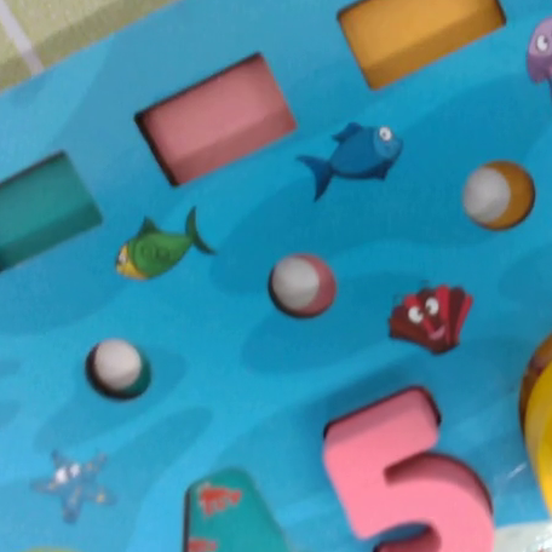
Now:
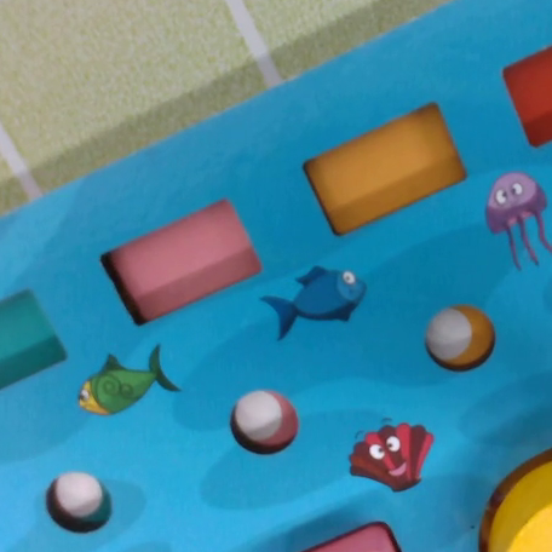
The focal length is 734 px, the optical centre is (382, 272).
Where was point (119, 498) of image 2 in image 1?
[158, 365]
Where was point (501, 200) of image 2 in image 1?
[542, 47]
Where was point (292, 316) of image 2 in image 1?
[328, 176]
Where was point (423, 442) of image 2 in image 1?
[462, 304]
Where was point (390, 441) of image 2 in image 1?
[428, 303]
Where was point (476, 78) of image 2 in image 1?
out of view
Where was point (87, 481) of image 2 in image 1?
[126, 348]
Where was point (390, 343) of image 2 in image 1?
[428, 202]
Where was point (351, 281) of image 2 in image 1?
[388, 137]
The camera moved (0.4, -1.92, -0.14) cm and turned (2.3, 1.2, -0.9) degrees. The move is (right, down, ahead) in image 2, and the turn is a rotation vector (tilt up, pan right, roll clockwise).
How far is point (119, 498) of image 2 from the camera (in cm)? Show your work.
In image 1: (158, 365)
Lens distortion: small
With the camera's turn undone = (158, 365) rotated by (-2.3, -1.2, 0.9) degrees = (138, 392)
Disparity in y = 392 - 498 = -106 px
Pixels from centre = 392 - 272 = 120 px
Depth = (focal length · move down - pixels from centre · move ahead) / disparity = (734 · (-1.92) - 120 · (-0.14)) / (-106) = (-1409.28 - (-16.8)) / (-106) = -1392.48 / (-106) = 13.1 cm
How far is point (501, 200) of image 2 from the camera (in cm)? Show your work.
In image 1: (542, 47)
Lens distortion: small
With the camera's turn undone = (542, 47) rotated by (-2.3, -1.2, 0.9) degrees = (527, 82)
Disparity in y = 82 - 200 = -118 px
Pixels from centre = 82 - 272 = -190 px
Depth = (focal length · move down - pixels from centre · move ahead) / disparity = (734 · (-1.92) - (-190) · (-0.14)) / (-118) = (-1409.28 - 26.6) / (-118) = -1435.88 / (-118) = 12.2 cm
